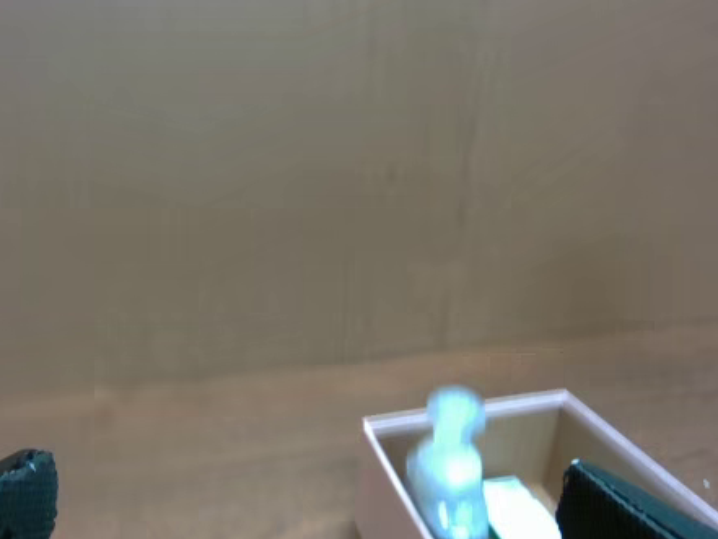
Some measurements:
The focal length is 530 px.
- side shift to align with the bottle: 88 mm to the right
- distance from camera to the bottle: 330 mm
